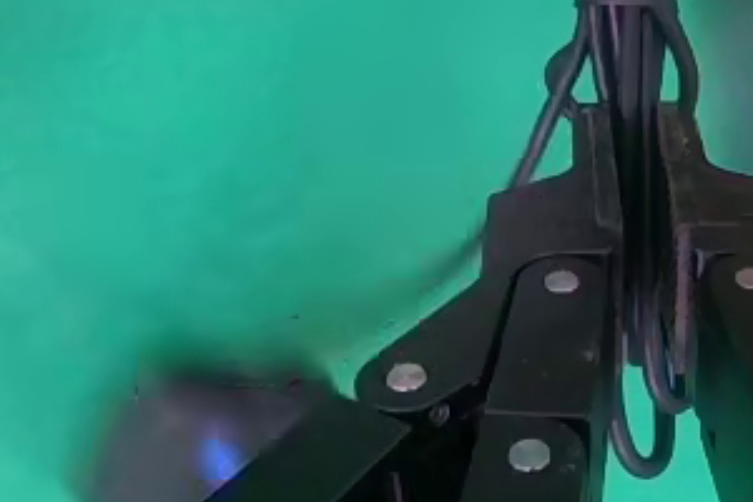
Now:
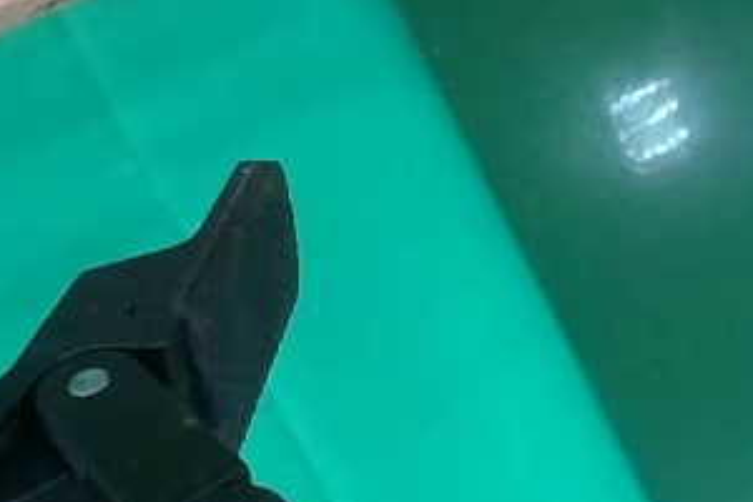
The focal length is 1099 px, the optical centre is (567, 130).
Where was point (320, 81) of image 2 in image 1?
out of view
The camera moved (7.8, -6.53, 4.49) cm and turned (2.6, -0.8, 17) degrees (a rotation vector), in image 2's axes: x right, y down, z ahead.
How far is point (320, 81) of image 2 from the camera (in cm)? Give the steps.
Match in image 1: out of view, so can't triangulate
Estimated depth ≈ 38.7 cm
